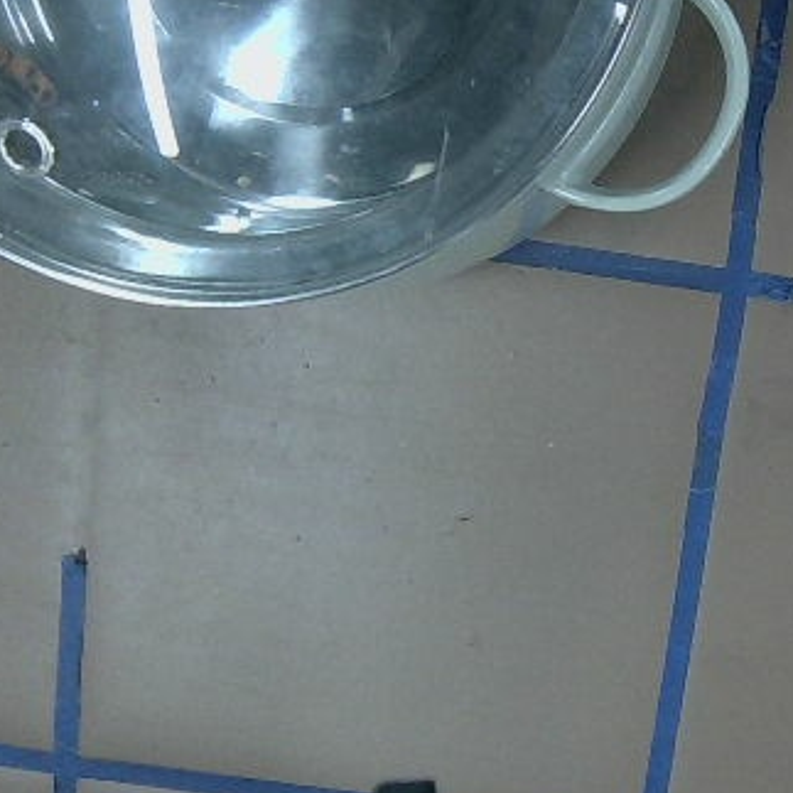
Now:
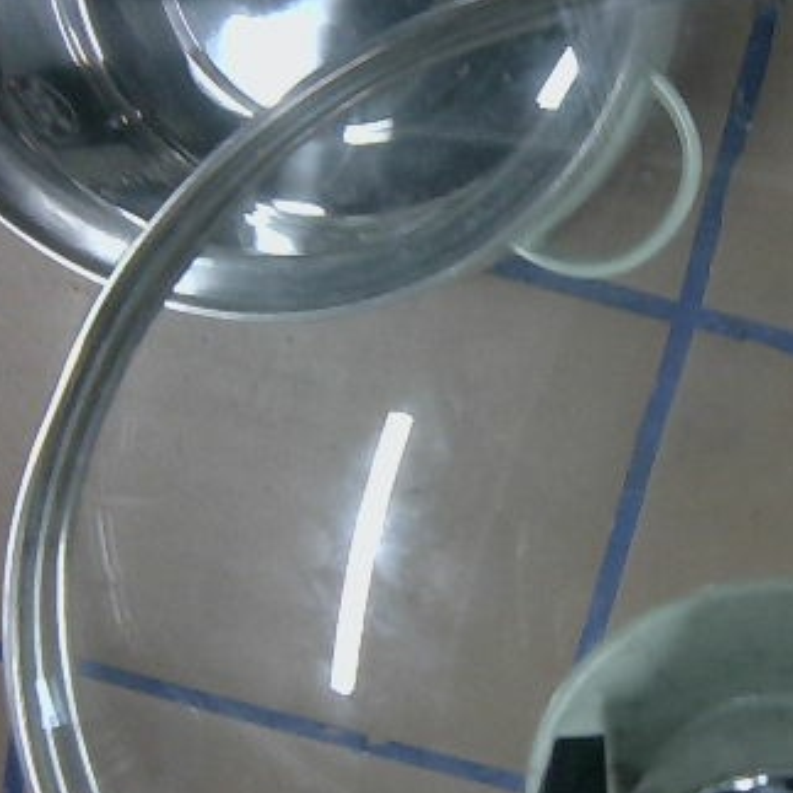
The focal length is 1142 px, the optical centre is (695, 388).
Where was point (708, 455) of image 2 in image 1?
[778, 436]
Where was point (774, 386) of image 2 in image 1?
out of view
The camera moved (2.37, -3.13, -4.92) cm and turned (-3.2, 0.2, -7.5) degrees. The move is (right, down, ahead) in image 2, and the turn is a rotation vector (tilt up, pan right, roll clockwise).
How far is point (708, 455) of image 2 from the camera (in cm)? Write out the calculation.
In image 1: (778, 436)
Lens distortion: small
Without the rotation = (778, 436) rotated by (3.2, -0.2, 7.5) degrees = (771, 383)
Shift in y = 383 - 455 = -72 px
Pixels from centre = 383 - 388 = -5 px
Depth = (focal length * move down - pixels from centre * move ahead) / shift = (1142 * (-3.13) - (-5) * (-4.92)) / (-72) = (-3574.46 - 24.6) / (-72) = -3599.06 / (-72) = 50.0 cm
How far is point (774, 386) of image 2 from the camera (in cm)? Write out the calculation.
In image 1: out of view, so can't triangulate
Depth by eye: about 48.8 cm
